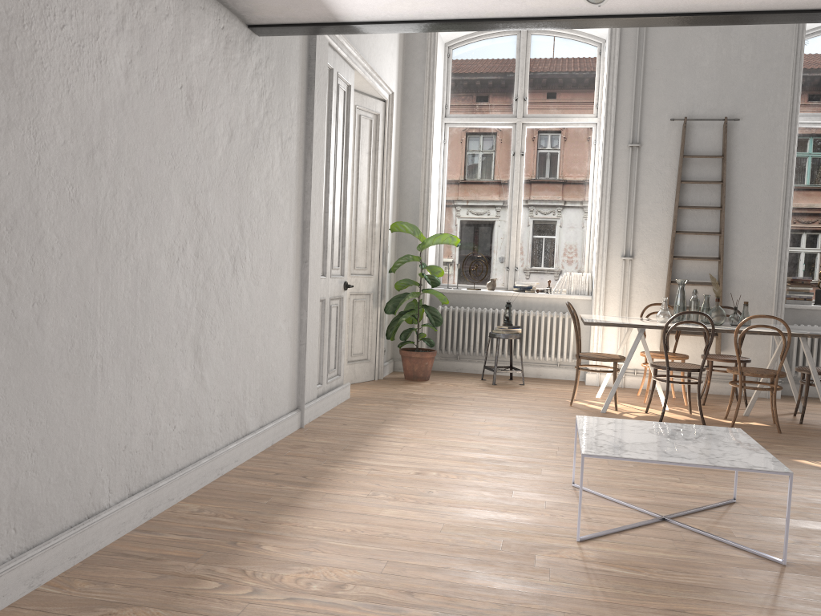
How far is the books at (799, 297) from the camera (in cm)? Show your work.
Edges: (786, 297), (812, 297)
Real span ≈ 27.6 cm
Span in the image = 812 - 786 = 26 px
Focal length ≈ 710 px
Distance from the camera = focal length · real span / span in the image = 710 · 27.6 / 26 = 753.7 cm
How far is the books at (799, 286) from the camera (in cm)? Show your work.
Edges: (786, 287), (813, 287)
Real span ≈ 27.6 cm
Span in the image = 813 - 786 = 27 px
Distance from the camera = focal length · real span / span in the image = 710 · 27.6 / 27 = 725.8 cm
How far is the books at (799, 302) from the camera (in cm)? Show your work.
Edges: (785, 302), (813, 303)
Real span ≈ 29.7 cm
Span in the image = √((813 - 785)² + (303 - 302)²) = 28 px
Distance from the camera = focal length · real span / span in the image = 710 · 29.7 / 28 = 753.1 cm
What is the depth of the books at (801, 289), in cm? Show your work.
Edges: (786, 289), (812, 289)
Real span ≈ 27.3 cm
Span in the image = 812 - 786 = 26 px
Distance from the camera = focal length · real span / span in the image = 710 · 27.3 / 26 = 745.5 cm
